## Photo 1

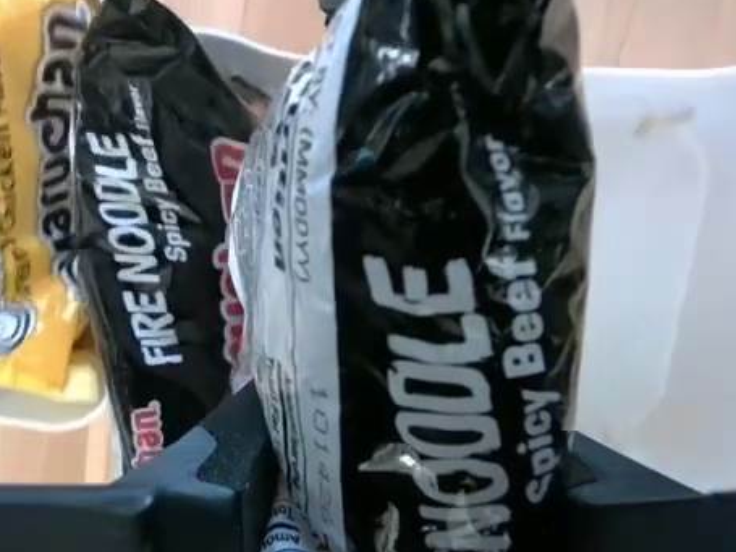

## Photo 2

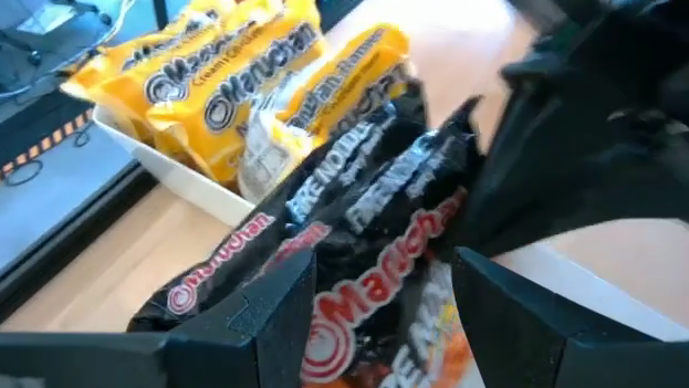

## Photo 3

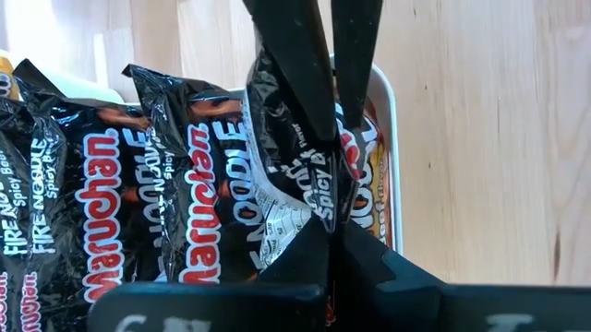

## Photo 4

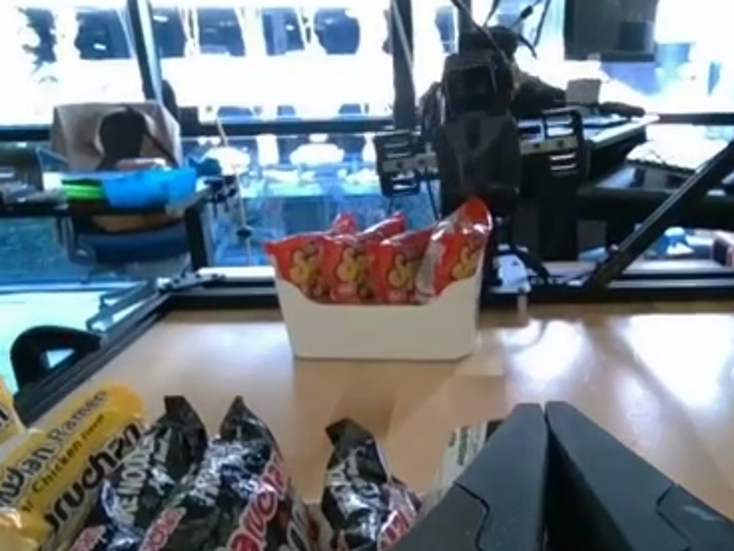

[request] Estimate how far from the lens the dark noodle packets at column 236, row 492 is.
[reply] about 25.1 cm
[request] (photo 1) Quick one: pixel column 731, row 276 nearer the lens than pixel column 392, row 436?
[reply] no
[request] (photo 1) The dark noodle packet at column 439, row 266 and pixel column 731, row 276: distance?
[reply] about 20.7 cm
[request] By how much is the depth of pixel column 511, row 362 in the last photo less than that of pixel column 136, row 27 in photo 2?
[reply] 166.8 cm
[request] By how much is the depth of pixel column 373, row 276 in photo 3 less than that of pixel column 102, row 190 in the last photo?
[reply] 198.9 cm
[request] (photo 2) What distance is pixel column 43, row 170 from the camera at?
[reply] about 158.1 cm
